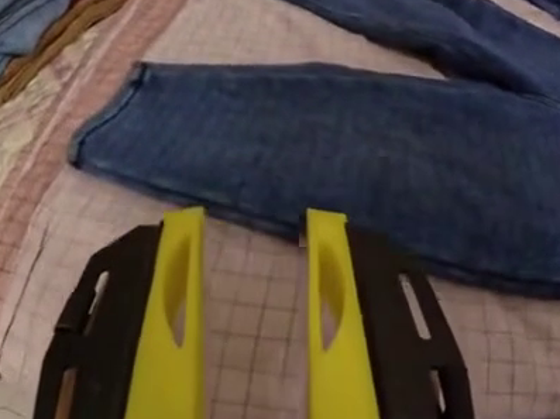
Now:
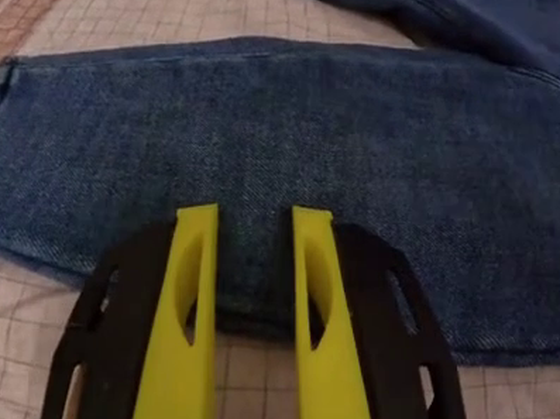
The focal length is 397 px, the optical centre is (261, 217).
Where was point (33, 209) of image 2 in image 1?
[166, 160]
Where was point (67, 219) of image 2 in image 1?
[192, 168]
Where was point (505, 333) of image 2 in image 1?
[497, 264]
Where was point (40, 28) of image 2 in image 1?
[156, 45]
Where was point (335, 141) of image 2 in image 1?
[379, 135]
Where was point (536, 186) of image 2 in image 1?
[529, 176]
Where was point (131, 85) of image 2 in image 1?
[236, 89]
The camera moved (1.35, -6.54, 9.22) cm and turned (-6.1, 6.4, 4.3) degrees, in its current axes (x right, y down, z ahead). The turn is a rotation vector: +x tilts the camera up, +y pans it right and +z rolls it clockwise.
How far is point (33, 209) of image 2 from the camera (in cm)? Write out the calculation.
Same point in image 1: (166, 160)
Lens distortion: too large to triangulate
Depth ≈ 19.8 cm
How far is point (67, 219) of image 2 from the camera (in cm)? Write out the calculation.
Same point in image 1: (192, 168)
Lens distortion: too large to triangulate
Depth ≈ 19.7 cm
